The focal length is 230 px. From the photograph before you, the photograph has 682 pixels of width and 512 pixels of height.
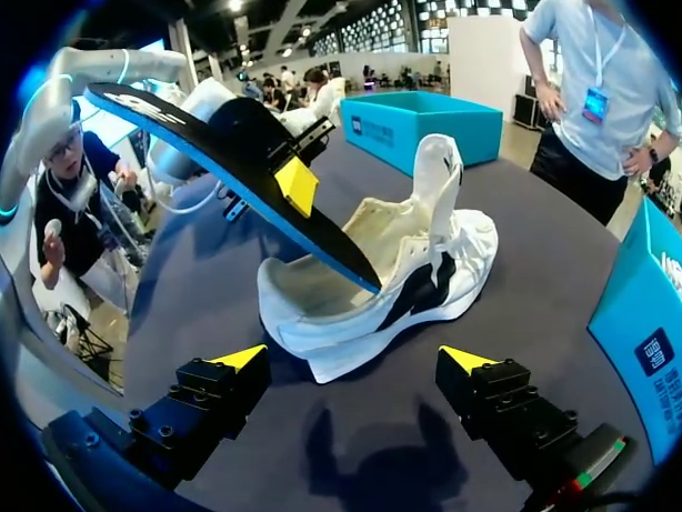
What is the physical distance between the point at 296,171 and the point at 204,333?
9.94 inches

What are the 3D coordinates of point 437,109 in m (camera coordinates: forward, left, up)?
(0.610, -0.305, 0.486)

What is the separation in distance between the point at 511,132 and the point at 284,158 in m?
4.711

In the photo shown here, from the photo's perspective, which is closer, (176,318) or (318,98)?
(176,318)

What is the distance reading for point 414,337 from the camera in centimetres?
22.3

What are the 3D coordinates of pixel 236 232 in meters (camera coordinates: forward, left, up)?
(0.416, 0.202, 0.046)

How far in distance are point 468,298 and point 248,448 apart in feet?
0.916

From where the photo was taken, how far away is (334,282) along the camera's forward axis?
0.200 meters

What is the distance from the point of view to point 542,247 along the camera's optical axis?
0.881 feet

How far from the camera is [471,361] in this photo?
8.3 centimetres

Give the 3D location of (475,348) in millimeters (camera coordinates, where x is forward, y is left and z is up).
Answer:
(198, -138, -94)

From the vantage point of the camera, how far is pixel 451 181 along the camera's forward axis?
13.9 cm

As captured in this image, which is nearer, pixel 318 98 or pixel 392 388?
pixel 392 388

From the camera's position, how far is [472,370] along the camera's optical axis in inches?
2.89

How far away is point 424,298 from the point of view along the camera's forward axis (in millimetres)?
195

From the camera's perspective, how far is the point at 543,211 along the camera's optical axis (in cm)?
32.5

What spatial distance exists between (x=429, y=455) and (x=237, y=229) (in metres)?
0.457

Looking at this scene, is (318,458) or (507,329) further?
(507,329)

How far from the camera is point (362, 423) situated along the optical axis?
170 millimetres

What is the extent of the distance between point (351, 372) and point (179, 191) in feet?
2.864

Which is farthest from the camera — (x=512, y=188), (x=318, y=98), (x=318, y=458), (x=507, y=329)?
(x=318, y=98)

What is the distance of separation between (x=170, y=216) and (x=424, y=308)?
2.364ft

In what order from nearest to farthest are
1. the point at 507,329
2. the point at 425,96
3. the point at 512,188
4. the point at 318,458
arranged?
1. the point at 318,458
2. the point at 507,329
3. the point at 512,188
4. the point at 425,96
